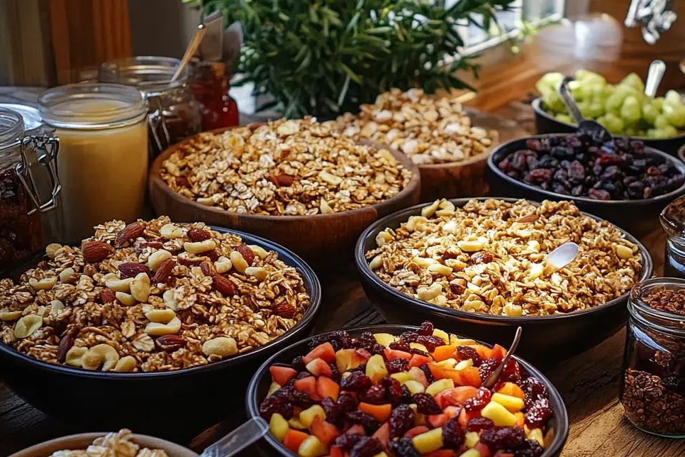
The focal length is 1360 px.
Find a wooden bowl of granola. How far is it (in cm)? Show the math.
Position in the image: (288, 226)
Edge pixels: (149, 198), (418, 201)
Size in the image = √((418 - 149)² + (201 - 198)²) = 269 px
Real size ≈ 26.2 cm
Depth = focal length · real size / size in the image = 1360 · 26.2 / 269 = 132.5 cm
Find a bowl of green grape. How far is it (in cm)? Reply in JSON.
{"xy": [616, 111], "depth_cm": 181.1}
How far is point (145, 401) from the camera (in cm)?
106.1
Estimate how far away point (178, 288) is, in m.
1.137
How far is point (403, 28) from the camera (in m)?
1.705
